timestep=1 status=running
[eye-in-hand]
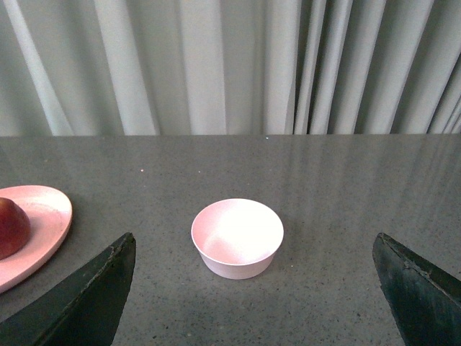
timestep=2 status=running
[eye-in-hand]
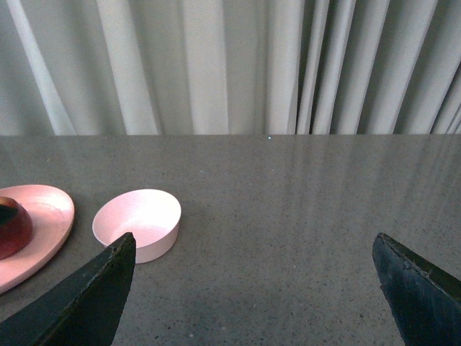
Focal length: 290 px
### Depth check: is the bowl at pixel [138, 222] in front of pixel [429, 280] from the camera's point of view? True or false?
False.

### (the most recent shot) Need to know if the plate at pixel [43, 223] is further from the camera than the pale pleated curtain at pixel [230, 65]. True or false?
False.

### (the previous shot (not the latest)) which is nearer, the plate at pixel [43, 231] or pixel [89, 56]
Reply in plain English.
Pretty sure it's the plate at pixel [43, 231].

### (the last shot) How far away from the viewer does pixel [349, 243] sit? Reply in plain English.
Approximately 40.8 centimeters.

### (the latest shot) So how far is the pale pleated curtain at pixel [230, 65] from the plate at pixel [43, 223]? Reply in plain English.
Roughly 46.8 centimeters in a straight line.

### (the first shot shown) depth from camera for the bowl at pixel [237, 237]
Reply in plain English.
Close to 42.4 centimeters.

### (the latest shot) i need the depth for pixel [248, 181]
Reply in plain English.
Around 54.2 centimeters.

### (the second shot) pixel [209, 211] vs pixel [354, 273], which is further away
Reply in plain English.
Farther: pixel [209, 211]

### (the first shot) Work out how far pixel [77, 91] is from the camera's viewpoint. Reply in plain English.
Somewhere near 67.1 centimeters.

